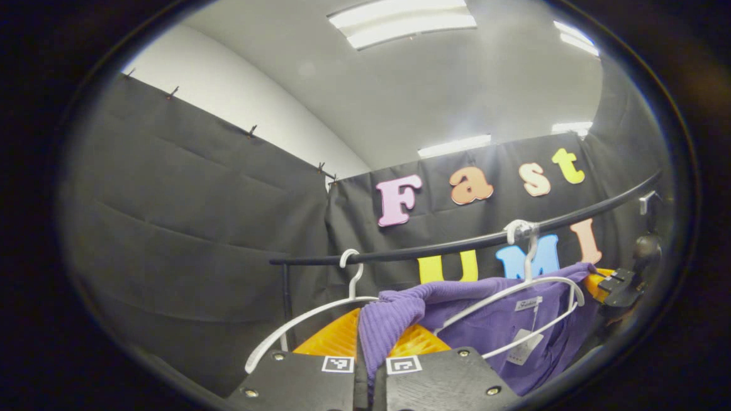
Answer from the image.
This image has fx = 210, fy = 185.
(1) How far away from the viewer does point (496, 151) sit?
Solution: 96.9 centimetres
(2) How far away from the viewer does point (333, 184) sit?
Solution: 143.3 centimetres
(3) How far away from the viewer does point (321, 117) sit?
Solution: 240.2 centimetres
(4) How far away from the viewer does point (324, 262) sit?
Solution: 33.3 centimetres
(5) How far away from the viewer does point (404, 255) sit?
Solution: 27.4 centimetres
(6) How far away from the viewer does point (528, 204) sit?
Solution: 74.0 centimetres
